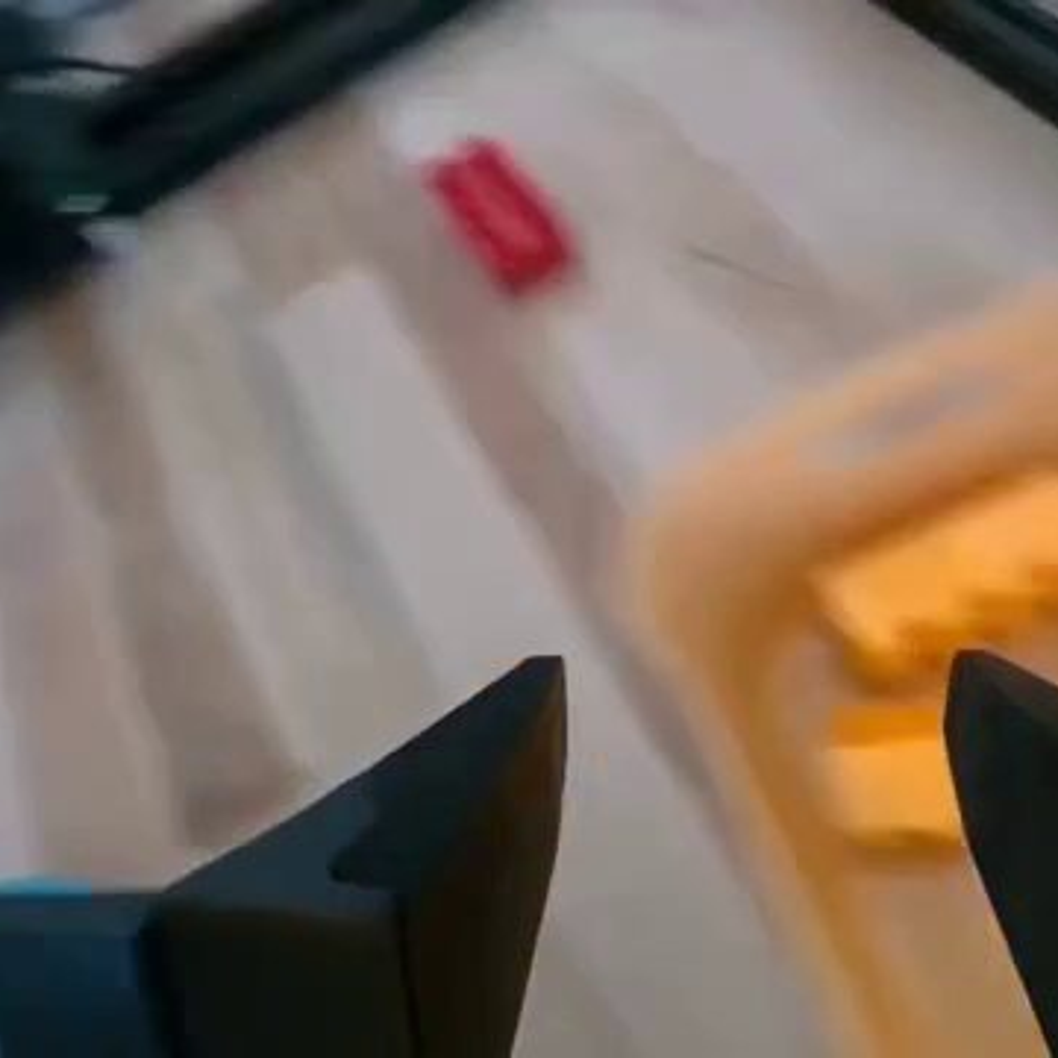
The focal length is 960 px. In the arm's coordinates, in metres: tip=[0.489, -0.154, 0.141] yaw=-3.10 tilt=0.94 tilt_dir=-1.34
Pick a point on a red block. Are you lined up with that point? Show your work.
Red block: pixel (509, 230)
Spot straight below the gripper: (860, 915)
Gap right in the picture ≈ -0.093 m
Gap up in the picture ≈ 0.219 m
Picture right, in the arm's axes = (cos(yaw), sin(yaw)) = (cos(-3.10), sin(-3.10)) = (-0.999, -0.042)
Picture up, in the arm's axes = (-sin(yaw), cos(yaw)) = (0.042, -0.999)
Move = gap right * picture right + gap up * picture up = -0.093 * (-0.999, -0.042) + 0.219 * (0.042, -0.999) = (0.102, -0.215) m
Target = tip + move = (0.489, -0.154) + (0.102, -0.215) = (0.591, -0.369) m
Distance to move = sqrt(0.102^2 + (-0.215)^2) = 0.238 m
Lined up (within 0.02 m)? 0.238 >= 0.02, so no
